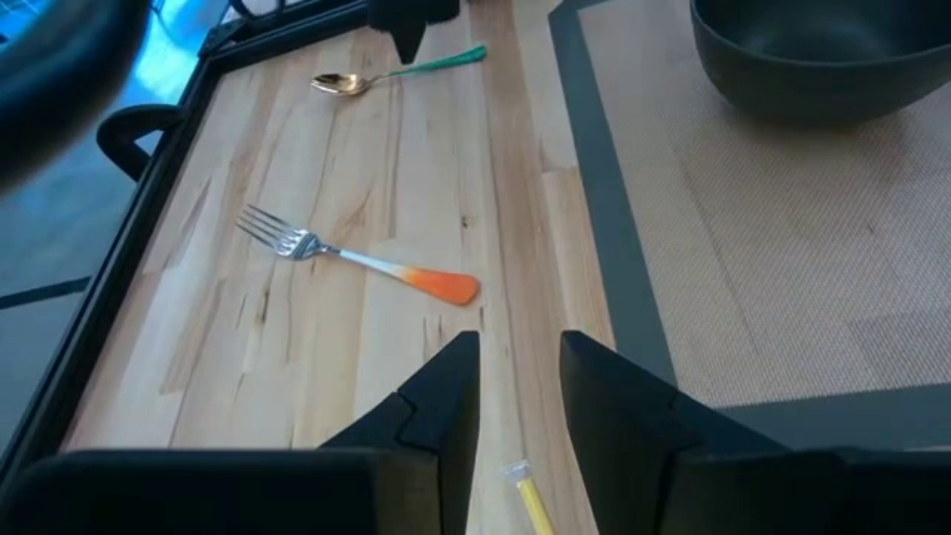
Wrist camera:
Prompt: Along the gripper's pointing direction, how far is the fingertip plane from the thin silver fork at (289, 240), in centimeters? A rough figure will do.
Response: 28 centimeters

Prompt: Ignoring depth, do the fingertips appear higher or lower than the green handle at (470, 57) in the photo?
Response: lower

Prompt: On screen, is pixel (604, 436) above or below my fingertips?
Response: below

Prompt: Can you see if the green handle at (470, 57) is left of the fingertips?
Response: yep

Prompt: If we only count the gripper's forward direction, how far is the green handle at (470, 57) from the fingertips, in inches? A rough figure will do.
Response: 16 inches

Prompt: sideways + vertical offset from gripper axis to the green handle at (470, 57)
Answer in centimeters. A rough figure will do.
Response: 2 centimeters to the left and 9 centimeters up

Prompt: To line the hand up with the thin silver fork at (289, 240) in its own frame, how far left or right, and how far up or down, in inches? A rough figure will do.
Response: 7 inches to the left and 2 inches down

